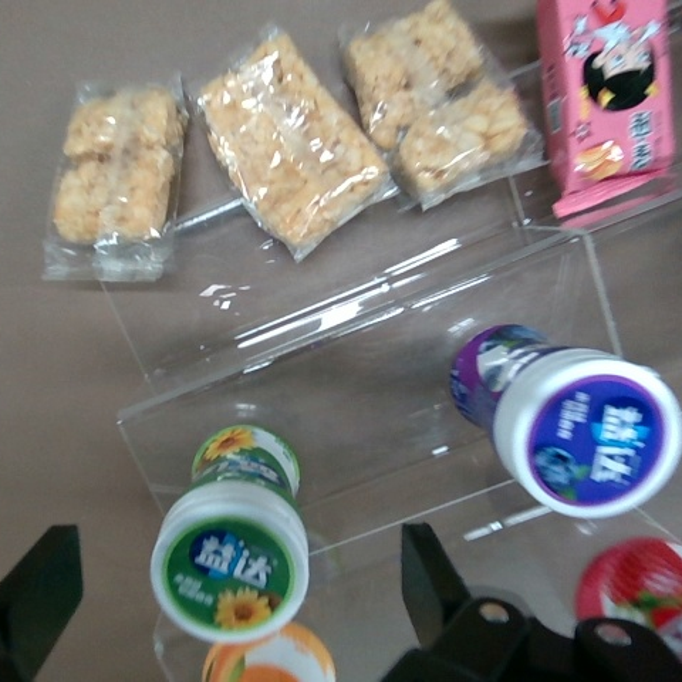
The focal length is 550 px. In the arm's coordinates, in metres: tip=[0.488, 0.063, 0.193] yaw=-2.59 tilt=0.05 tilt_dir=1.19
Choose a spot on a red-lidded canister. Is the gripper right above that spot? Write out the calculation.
Red-lidded canister: pixel (659, 598)
Going straight down, the gripper lands at: (279, 376)
Gap right in the image ~ 0.130 m
Gap up in the image ~ -0.037 m
Image right, in the arm's axes = (cos(yaw), sin(yaw)) = (cos(-2.59), sin(-2.59)) = (-0.852, -0.524)
Image up, in the arm's axes = (-sin(yaw), cos(yaw)) = (0.524, -0.852)
Move = gap right * image right + gap up * image up = 0.130 * (-0.852, -0.524) + (-0.037) * (0.524, -0.852) = (-0.130, -0.037) m
Goal = tip + move = (0.488, 0.063) + (-0.130, -0.037) = (0.358, 0.026) m
Length of the move = sqrt((-0.130)**2 + (-0.037)**2) = 0.135 m
Lined up (within 0.02 m)? 0.135 >= 0.02, so no
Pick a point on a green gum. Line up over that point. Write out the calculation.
Green gum: pixel (233, 550)
Going straight down, the gripper lands at: (279, 376)
Gap right in the image ~ -0.007 m
Gap up in the image ~ -0.021 m
Image right, in the arm's axes = (cos(yaw), sin(yaw)) = (cos(-2.59), sin(-2.59)) = (-0.852, -0.524)
Image up, in the arm's axes = (-sin(yaw), cos(yaw)) = (0.524, -0.852)
Move = gap right * image right + gap up * image up = -0.007 * (-0.852, -0.524) + (-0.021) * (0.524, -0.852) = (-0.005, 0.022) m
Goal = tip + move = (0.488, 0.063) + (-0.005, 0.022) = (0.483, 0.085) m
Length of the move = sqrt((-0.005)**2 + 0.022**2) = 0.023 m
Already lined up (within 0.02 m)? 0.023 >= 0.02, so no
